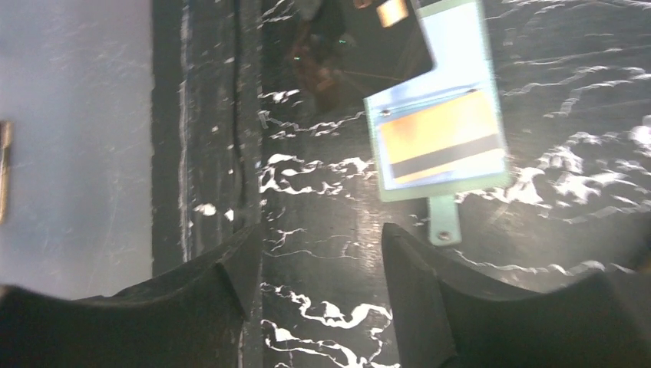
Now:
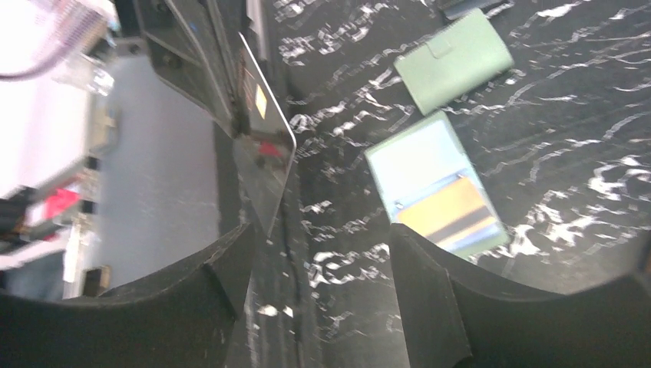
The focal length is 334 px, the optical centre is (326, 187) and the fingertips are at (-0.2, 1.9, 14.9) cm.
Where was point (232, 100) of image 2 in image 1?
out of view
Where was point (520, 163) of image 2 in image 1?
[556, 86]
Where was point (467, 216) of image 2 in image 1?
[469, 144]
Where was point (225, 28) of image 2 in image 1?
out of view
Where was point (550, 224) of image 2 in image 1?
[565, 173]
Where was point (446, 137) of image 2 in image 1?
[475, 30]
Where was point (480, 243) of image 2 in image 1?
[475, 180]
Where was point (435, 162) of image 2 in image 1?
[452, 64]
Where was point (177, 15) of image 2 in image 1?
out of view
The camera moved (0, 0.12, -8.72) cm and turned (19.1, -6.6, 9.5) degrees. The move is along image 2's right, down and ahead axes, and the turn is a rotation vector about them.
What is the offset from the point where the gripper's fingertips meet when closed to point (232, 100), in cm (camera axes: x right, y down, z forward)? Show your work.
Same point in image 1: out of view, so can't triangulate
Depth by eye ≈ 15.7 cm
Right of the camera = (x - centre x) · depth / focal length = (232 - 326) · 15.7 / 334 = -4.4 cm
Down from the camera = (y - centre y) · depth / focal length = (100 - 187) · 15.7 / 334 = -4.1 cm
From the fingertips = (right, down, depth) - fingertips = (-4.4, -4.1, 15.7) - (-0.2, 1.9, 14.9) = (-4.2, -6.0, 0.8) cm
Is that point where the fingertips would close? no
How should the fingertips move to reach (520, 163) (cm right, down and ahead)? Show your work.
Same point in image 1: (556, 86)
Lens distortion: small
Without the rotation = (556, 86) rotated by (-19.1, 6.6, -9.5) degrees = (589, 156)
Parallax in x = 589 - 520 = 69 px
Pixels from centre = 589 - 326 = 263 px
Depth = (focal length · move right - pixels from centre · move ahead) / parallax = (334 · 0 - 263 · (-8.72)) / 69 = (0 - (-2293.36)) / 69 = 2293.36 / 69 = 33.2 cm
Right of the camera ≈ 19.5 cm
Down from the camera ≈ -2.4 cm
From the fingertips = (right, down, depth) - fingertips = (19.5, -2.4, 33.2) - (-0.2, 1.9, 14.9) = (19.7, -4.3, 18.3) cm
Is that point where the fingertips would close? no
